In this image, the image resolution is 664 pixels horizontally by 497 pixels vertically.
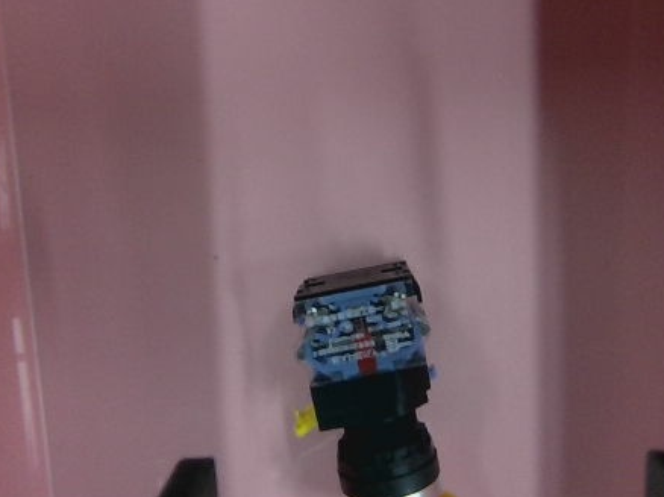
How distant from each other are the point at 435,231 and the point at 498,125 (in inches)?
1.45

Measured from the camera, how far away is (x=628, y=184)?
0.208 meters

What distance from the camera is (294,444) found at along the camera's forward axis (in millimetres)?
227

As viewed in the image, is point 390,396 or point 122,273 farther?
point 122,273

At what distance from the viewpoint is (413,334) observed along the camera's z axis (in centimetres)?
18.9

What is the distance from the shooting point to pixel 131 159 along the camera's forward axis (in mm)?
212

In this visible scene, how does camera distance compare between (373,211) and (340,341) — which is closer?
(340,341)

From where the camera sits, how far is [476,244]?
0.213 m

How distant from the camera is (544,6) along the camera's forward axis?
200 millimetres

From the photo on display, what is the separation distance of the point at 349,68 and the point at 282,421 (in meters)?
0.111

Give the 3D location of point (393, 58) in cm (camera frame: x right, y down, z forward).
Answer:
(1.8, -5.6, 20.5)

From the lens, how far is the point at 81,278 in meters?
0.218

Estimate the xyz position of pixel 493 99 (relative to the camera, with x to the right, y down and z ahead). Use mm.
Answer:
(48, -44, 205)

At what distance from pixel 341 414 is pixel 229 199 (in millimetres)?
72

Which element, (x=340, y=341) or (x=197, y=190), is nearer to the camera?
(x=340, y=341)

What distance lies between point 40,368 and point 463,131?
0.148 meters

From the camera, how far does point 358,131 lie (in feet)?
0.685

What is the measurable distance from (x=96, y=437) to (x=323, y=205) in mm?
102

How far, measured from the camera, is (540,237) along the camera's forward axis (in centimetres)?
21.2

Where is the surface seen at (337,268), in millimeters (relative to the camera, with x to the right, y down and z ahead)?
(2, 6, 217)

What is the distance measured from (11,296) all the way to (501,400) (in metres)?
0.152
